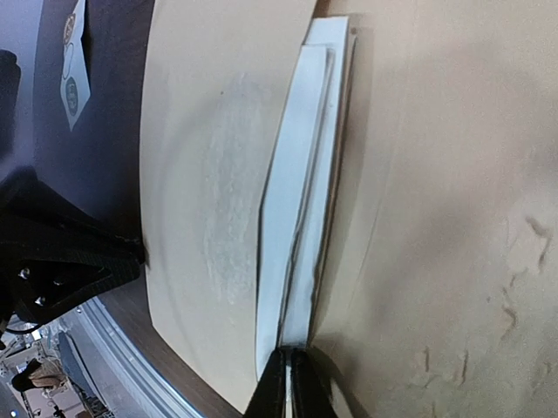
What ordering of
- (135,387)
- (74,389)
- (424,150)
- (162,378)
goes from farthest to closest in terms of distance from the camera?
(74,389) → (135,387) → (162,378) → (424,150)

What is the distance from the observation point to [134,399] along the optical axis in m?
0.262

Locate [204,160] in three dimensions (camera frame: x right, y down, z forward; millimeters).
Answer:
(-27, -16, 98)

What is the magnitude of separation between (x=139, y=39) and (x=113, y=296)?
0.620 feet

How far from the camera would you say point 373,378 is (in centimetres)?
7.4

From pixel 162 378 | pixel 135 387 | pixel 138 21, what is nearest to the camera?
pixel 138 21

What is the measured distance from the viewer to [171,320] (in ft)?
0.470

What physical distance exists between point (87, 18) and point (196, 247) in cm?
20.5

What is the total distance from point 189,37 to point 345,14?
0.201 feet

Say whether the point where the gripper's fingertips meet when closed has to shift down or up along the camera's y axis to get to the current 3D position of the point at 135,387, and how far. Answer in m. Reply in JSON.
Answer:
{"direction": "down", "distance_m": 0.132}

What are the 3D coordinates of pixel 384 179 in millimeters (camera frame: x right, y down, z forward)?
(23, -6, 64)

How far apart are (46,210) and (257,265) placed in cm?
12.2

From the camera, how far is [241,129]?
0.085 m

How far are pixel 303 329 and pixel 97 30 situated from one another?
0.215 meters

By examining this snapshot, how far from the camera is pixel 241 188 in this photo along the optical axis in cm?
8.9

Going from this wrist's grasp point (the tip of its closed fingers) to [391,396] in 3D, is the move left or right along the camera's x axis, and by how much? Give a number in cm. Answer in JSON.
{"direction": "right", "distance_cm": 3.1}

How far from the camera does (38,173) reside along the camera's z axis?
0.378m

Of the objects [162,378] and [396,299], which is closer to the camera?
[396,299]

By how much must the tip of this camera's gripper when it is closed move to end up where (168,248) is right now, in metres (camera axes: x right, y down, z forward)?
(-0.053, -0.036, 0.034)

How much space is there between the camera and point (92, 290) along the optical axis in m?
0.126

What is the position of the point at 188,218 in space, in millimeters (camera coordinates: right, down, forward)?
(-36, 4, 111)

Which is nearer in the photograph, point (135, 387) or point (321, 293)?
point (321, 293)

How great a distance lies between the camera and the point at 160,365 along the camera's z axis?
0.177 metres

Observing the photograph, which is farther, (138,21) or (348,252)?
(138,21)

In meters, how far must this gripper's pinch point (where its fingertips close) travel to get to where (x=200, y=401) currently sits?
0.107

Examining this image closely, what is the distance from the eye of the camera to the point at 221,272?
0.341ft

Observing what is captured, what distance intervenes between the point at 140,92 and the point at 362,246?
0.386 ft
